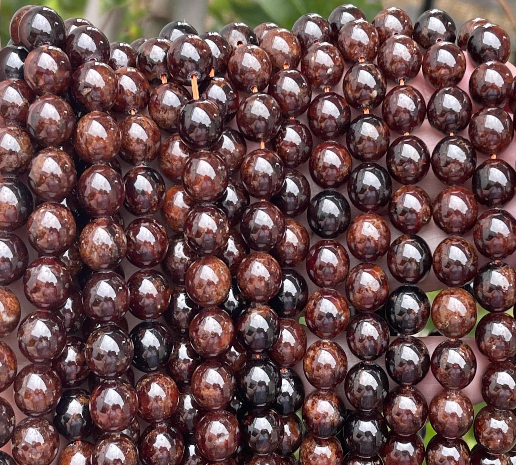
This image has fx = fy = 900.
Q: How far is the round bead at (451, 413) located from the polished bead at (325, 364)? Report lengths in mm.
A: 27 mm
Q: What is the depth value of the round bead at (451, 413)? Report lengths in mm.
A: 178 mm
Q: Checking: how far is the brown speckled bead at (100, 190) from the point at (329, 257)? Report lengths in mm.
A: 47 mm
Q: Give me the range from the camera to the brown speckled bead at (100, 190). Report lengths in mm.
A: 174 mm
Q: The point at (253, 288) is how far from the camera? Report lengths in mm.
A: 177 mm
